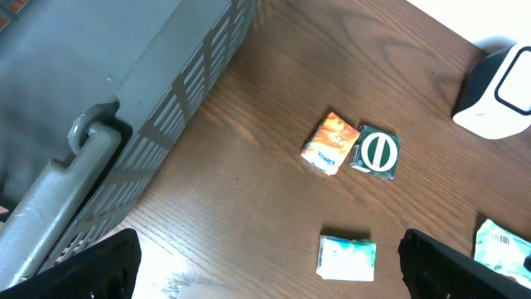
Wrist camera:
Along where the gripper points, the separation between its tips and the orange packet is 26.1 centimeters.
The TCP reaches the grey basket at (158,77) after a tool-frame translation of 7.1 centimeters to the left, 3.8 centimeters up and 10.7 centimeters forward.
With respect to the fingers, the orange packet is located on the right.
